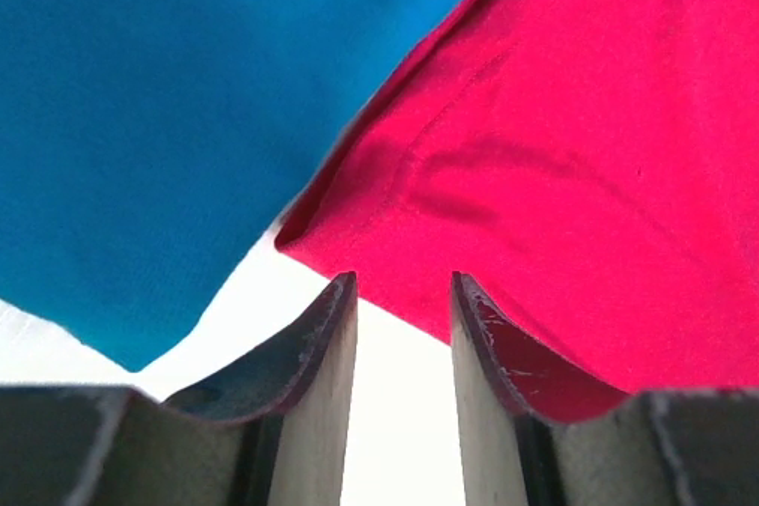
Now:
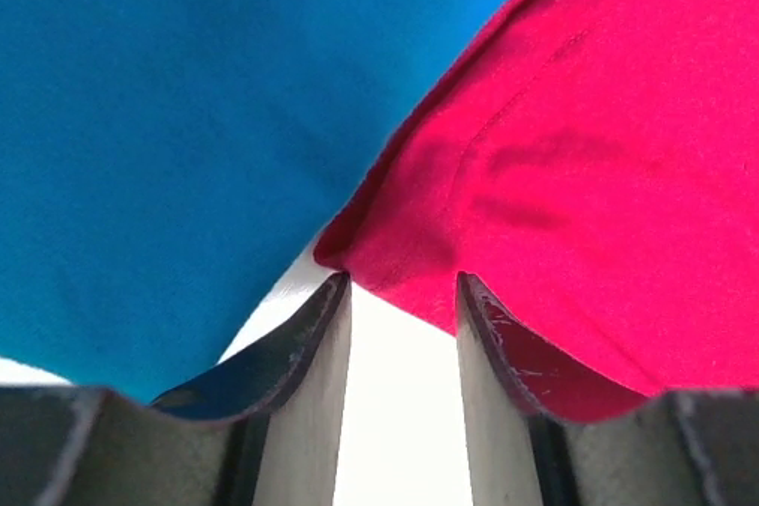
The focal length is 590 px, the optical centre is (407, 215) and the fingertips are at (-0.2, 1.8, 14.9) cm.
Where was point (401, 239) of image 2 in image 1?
[349, 228]
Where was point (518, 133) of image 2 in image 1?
[448, 140]
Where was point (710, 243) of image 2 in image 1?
[614, 237]
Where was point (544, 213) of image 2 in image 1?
[472, 208]
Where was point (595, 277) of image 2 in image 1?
[518, 266]
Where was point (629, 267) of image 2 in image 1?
[547, 257]
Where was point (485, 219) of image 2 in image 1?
[422, 212]
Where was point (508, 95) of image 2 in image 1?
[438, 107]
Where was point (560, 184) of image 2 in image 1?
[484, 184]
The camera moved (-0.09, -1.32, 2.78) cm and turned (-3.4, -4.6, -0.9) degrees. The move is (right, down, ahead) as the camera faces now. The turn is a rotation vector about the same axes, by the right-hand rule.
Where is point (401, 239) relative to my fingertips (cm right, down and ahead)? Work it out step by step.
In image 1: (349, 228)
Lens distortion: small
Without the rotation = (349, 228) rotated by (3.4, 4.6, 0.9) degrees = (397, 192)
Disparity in y = 192 - 239 = -47 px
Pixels from centre = 192 - 215 = -23 px
Depth = (focal length * move down - pixels from centre * move ahead) / disparity = (590 * (-1.32) - (-23) * 2.78) / (-47) = (-778.8 - (-63.94)) / (-47) = -714.86 / (-47) = 15.2 cm
Right of the camera = (x - centre x) * depth / focal length = (401 - 407) * 15.2 / 590 = -0.2 cm
Down from the camera = (y - centre y) * depth / focal length = (239 - 215) * 15.2 / 590 = 0.6 cm
From the fingertips = (right, down, depth) - fingertips = (-0.2, 0.6, 15.2) - (-0.2, 1.8, 14.9) = (0.0, -1.2, 0.3) cm
Between the fingers? maybe
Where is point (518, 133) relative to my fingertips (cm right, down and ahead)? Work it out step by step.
In image 1: (448, 140)
Lens distortion: small
Without the rotation = (448, 140) rotated by (3.4, 4.6, 0.9) degrees = (498, 104)
Disparity in y = 104 - 133 = -29 px
Pixels from centre = 104 - 215 = -111 px
Depth = (focal length * move down - pixels from centre * move ahead) / disparity = (590 * (-1.32) - (-111) * 2.78) / (-29) = (-778.8 - (-308.58)) / (-29) = -470.22 / (-29) = 16.2 cm
Right of the camera = (x - centre x) * depth / focal length = (518 - 407) * 16.2 / 590 = 3.0 cm
Down from the camera = (y - centre y) * depth / focal length = (133 - 215) * 16.2 / 590 = -2.3 cm
From the fingertips = (right, down, depth) - fingertips = (3.0, -2.3, 16.2) - (-0.2, 1.8, 14.9) = (3.2, -4.1, 1.3) cm
Between the fingers? no
